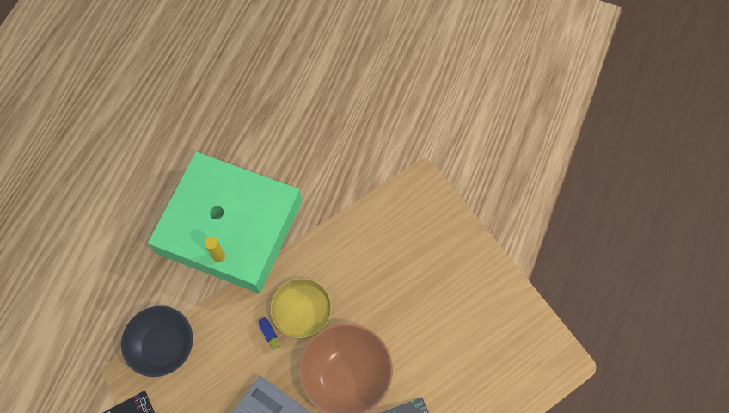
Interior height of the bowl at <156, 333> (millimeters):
34
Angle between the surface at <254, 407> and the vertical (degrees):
90
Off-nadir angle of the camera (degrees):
22
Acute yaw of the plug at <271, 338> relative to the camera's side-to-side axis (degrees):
60
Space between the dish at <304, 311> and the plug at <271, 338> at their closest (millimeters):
6
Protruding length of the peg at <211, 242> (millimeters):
64
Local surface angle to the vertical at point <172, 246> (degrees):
89
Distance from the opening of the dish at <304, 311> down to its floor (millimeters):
19
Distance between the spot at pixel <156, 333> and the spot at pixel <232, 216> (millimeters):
216
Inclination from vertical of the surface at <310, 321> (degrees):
90
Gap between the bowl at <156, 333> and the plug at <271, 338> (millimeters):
100
